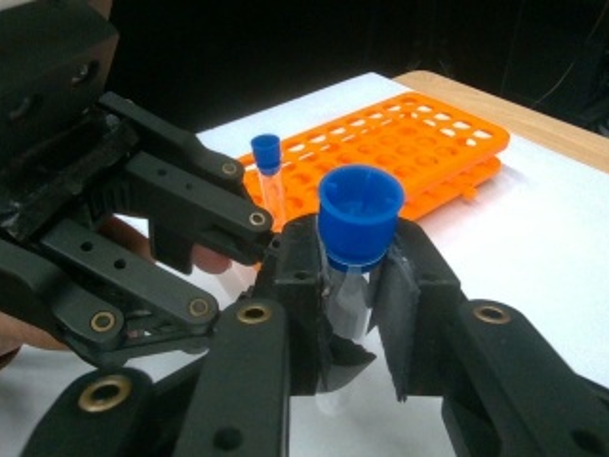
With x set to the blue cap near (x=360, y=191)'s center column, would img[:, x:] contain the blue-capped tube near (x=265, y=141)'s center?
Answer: No
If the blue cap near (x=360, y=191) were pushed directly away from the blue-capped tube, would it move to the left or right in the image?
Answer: Right
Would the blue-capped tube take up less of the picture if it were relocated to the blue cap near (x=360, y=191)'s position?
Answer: No
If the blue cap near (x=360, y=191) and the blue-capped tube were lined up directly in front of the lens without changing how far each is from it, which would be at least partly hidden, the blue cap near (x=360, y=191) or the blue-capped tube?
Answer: The blue-capped tube
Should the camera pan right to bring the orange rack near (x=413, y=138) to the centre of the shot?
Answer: Yes
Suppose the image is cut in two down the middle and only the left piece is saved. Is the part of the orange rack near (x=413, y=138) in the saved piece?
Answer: No
